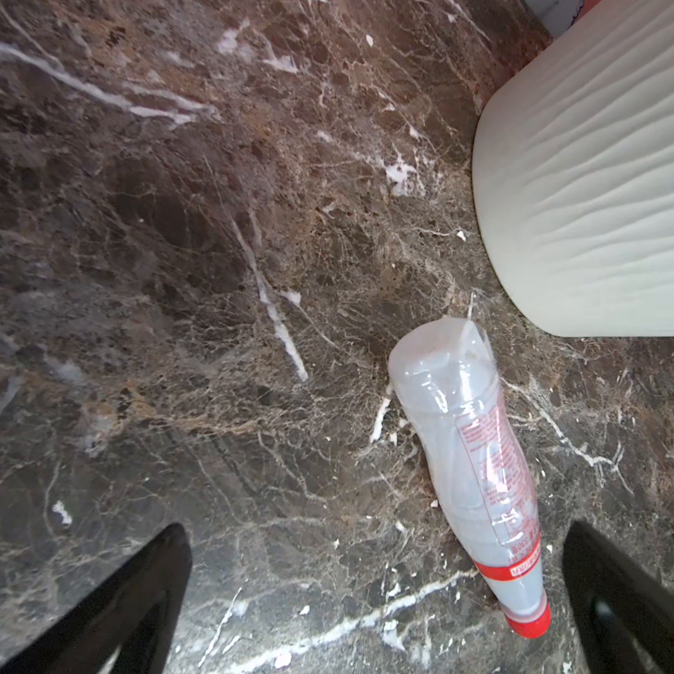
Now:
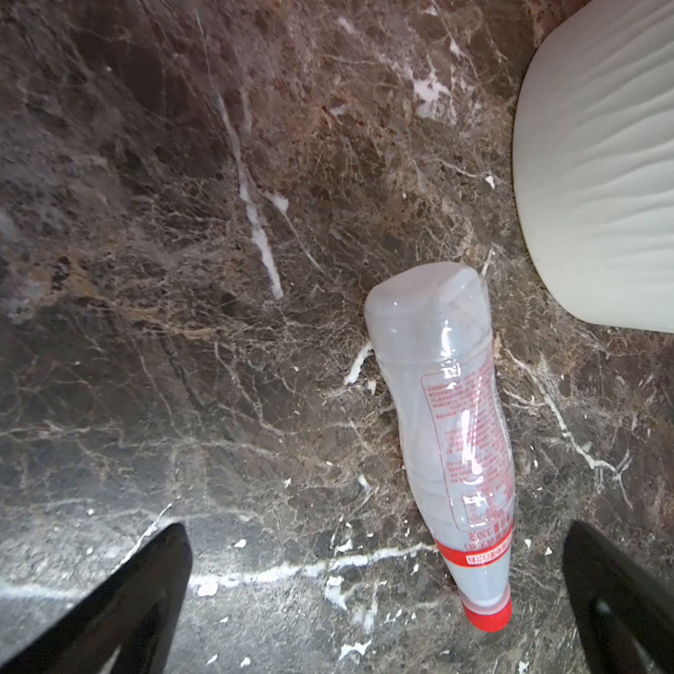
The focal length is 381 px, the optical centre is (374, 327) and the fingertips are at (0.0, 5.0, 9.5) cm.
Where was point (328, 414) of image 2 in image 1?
[361, 473]
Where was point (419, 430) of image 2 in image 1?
[455, 466]
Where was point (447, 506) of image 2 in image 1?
[489, 528]
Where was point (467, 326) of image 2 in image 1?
[483, 369]
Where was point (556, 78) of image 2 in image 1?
[501, 144]
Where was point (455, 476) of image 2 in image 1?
[493, 499]
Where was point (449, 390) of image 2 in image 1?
[478, 426]
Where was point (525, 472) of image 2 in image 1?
[536, 483]
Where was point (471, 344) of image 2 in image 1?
[487, 382]
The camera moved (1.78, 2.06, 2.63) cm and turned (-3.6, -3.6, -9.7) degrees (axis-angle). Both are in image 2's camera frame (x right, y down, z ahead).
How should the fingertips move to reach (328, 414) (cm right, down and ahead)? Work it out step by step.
In image 1: (361, 473)
Lens distortion: small
With the camera's turn undone = (361, 473) rotated by (3.6, 3.6, 9.7) degrees = (363, 444)
Disparity in x = 363 - 328 = 35 px
Pixels from centre = 363 - 374 = -11 px
Depth = (focal length * move right - pixels from centre * move ahead) / disparity = (381 * 1.78 - (-11) * 2.63) / 35 = (678.18 - (-28.93)) / 35 = 707.11 / 35 = 20.2 cm
Right of the camera ~ -2.4 cm
Down from the camera ~ 4.3 cm
Offset = (right, down, depth) - fingertips = (-2.4, 4.3, 20.2) - (0.0, 5.0, 9.5) = (-2.4, -0.7, 10.7) cm
Would closing now pinch that exact spot? no
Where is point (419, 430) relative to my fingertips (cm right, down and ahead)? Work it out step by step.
In image 1: (455, 466)
Lens distortion: small, but non-square pixels can throw off triangulation
Estimated depth ~ 17.6 cm
Right of the camera ~ 2.1 cm
Down from the camera ~ 4.5 cm
Offset = (right, down, depth) - fingertips = (2.1, 4.5, 17.6) - (0.0, 5.0, 9.5) = (2.1, -0.5, 8.1) cm
Would closing now pinch that exact spot? no
